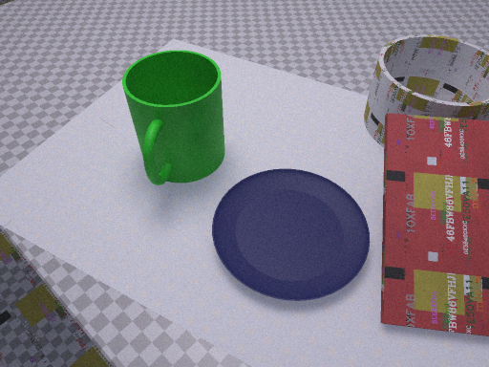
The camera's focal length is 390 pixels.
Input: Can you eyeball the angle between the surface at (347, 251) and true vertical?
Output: Approximately 74°.
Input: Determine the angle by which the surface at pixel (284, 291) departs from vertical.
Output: Approximately 69°.
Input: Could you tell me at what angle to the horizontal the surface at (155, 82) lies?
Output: Approximately 90°.
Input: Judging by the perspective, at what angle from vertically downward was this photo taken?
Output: Approximately 40°.
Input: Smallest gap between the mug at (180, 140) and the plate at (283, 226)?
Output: Approximately 4 cm.
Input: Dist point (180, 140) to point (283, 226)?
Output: Approximately 13 cm.
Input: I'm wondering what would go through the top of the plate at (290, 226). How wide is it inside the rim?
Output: Approximately 14 cm.
